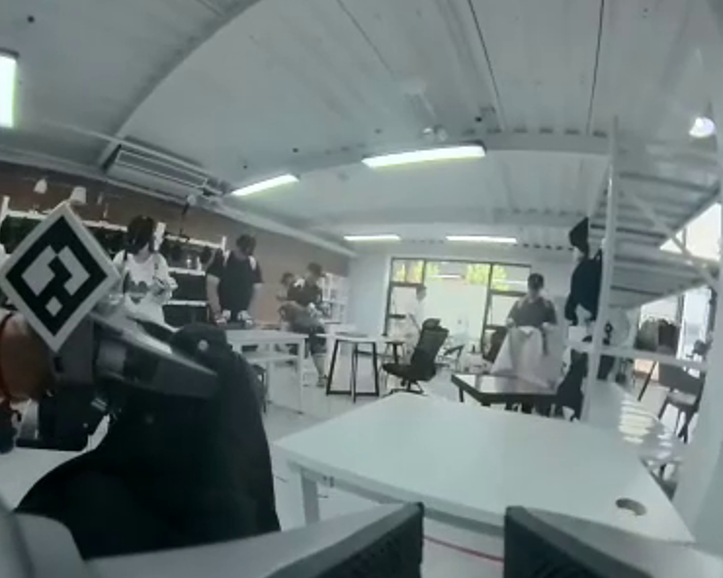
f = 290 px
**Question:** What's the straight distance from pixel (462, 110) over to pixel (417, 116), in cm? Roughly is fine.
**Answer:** 43 centimeters

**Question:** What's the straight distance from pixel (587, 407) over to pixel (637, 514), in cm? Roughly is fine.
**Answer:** 66 centimeters

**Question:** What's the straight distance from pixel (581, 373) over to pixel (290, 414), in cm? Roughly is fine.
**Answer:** 285 centimeters

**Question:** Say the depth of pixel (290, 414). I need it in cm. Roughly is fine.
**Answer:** 301 centimeters

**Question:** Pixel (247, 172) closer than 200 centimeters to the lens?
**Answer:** No

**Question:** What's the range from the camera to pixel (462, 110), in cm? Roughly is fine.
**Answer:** 242 centimeters

